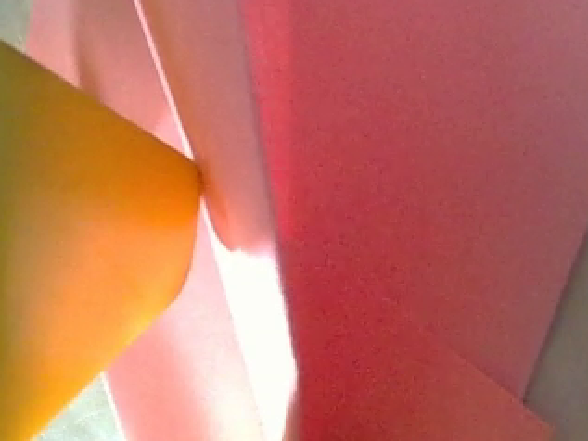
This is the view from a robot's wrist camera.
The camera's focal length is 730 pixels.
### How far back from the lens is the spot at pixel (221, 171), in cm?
9.3 cm.

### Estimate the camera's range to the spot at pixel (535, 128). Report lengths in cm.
7.0 cm.

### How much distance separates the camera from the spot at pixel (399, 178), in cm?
7.9 cm.

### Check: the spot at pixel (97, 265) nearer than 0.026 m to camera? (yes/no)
No.

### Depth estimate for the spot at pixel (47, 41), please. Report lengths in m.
0.120 m.

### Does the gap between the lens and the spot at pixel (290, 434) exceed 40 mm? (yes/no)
Yes.

